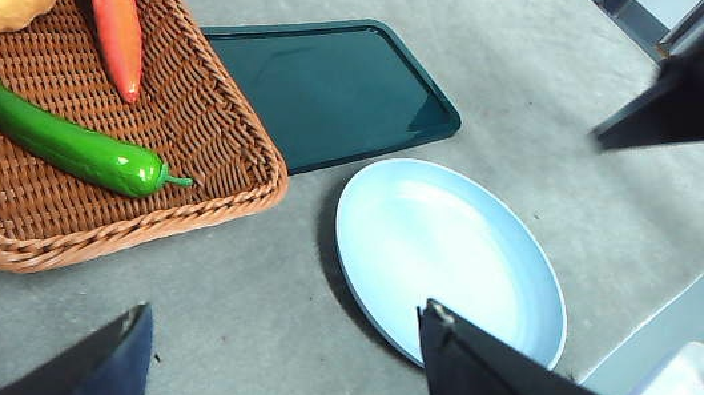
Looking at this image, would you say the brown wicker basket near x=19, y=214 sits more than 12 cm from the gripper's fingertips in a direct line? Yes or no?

Yes

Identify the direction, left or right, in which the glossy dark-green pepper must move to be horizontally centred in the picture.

Right

